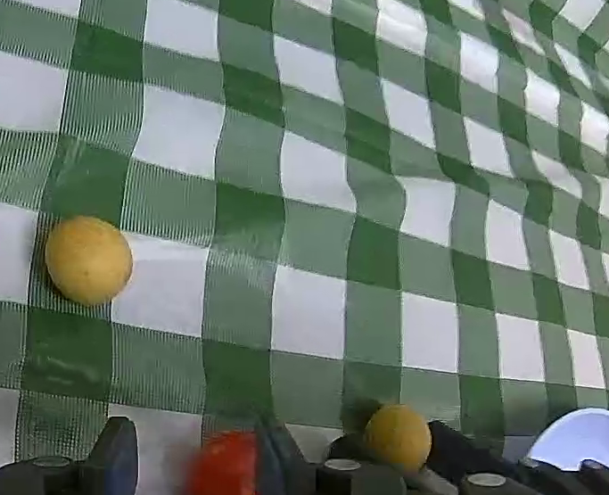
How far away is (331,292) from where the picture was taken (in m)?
0.25

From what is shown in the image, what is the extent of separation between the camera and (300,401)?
233 mm

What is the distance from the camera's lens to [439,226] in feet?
0.98

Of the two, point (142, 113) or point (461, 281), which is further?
point (461, 281)

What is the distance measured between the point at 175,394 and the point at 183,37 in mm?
142

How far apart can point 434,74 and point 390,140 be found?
0.07m

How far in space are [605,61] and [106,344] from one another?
476mm

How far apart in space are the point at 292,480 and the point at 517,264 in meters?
0.25

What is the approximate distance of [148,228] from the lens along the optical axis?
216 mm

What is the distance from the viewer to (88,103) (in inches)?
8.49

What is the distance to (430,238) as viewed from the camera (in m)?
0.29

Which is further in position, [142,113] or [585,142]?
[585,142]

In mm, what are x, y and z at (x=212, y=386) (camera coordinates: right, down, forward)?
(-30, 46, 213)

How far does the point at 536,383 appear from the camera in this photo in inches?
12.00

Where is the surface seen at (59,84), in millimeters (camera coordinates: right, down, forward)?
(-83, -57, 212)

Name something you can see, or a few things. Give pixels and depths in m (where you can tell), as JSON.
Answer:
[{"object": "blue plate", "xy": [598, 455]}, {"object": "yellow fruit", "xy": [87, 259], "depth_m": 0.181}, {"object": "small red fruit", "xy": [226, 479], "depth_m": 0.181}]

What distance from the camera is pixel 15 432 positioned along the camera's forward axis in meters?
0.17

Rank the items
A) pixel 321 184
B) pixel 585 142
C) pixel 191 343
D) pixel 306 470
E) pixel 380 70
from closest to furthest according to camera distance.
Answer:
pixel 306 470 → pixel 191 343 → pixel 321 184 → pixel 380 70 → pixel 585 142
